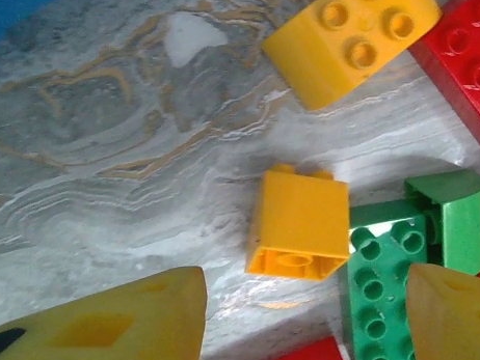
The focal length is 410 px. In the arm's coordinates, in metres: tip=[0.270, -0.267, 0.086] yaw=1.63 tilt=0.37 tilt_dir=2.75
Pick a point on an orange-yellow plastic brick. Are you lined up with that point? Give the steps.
Orange-yellow plastic brick: pixel (296, 223)
Going straight down, the gripper lands at: (283, 227)
Gap right in the image ≈ 0.005 m
Gap up in the image ≈ 0.001 m
Image right, in the arm's axes = (cos(yaw), sin(yaw)) = (cos(1.63), sin(1.63)) = (-0.059, 0.998)
Image up, in the arm's axes = (-sin(yaw), cos(yaw)) = (-0.998, -0.059)
Move = gap right × image right + gap up × image up = 0.005 × (-0.059, 0.998) + 0.001 × (-0.998, -0.059) = (-0.001, 0.005) m
New position = tip + move = (0.270, -0.267) + (-0.001, 0.005) = (0.269, -0.262) m
Distance to move = √((-0.001)² + 0.005²) = 0.005 m
Lined up (within 0.02 m)? 0.005 < 0.02, so yes
